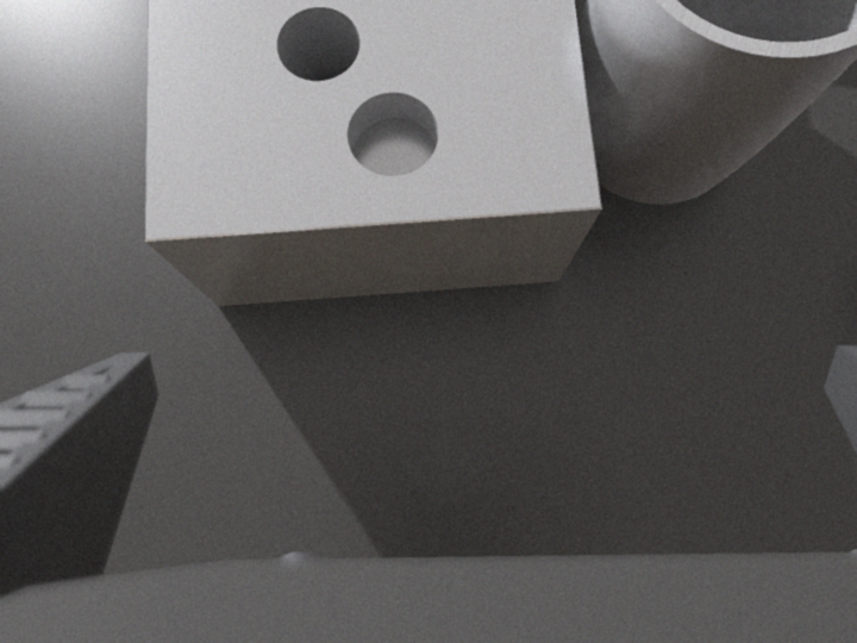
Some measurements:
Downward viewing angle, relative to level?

77 degrees

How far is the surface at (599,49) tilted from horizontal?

89 degrees

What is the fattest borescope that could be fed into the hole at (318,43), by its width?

0.024 m

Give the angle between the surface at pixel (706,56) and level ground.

90 degrees

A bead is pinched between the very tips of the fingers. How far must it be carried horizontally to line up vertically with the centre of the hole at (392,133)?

0.083 m

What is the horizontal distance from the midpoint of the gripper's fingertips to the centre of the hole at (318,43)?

0.116 m

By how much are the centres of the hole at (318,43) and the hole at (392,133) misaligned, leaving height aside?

0.035 m

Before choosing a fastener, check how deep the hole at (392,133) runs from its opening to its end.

0.015 m

